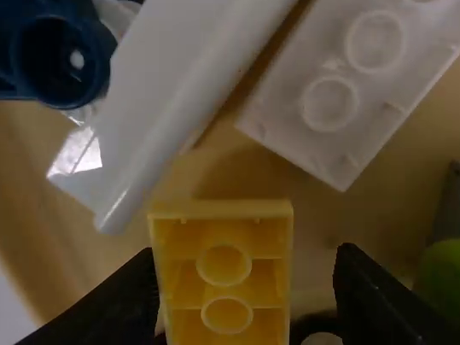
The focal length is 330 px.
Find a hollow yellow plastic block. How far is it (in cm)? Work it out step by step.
Pixel: (222, 253)
Endpoints: (157, 272), (289, 272)
Span in the image = 289 - 157 = 132 px
True span ≈ 3.2 cm
Depth = focal length · true span / span in the image = 330 · 3.2 / 132 = 8.0 cm
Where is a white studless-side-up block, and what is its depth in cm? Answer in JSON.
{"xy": [404, 2], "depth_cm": 6.9}
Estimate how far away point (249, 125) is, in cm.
7.8
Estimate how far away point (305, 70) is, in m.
0.075
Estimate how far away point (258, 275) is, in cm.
8.5
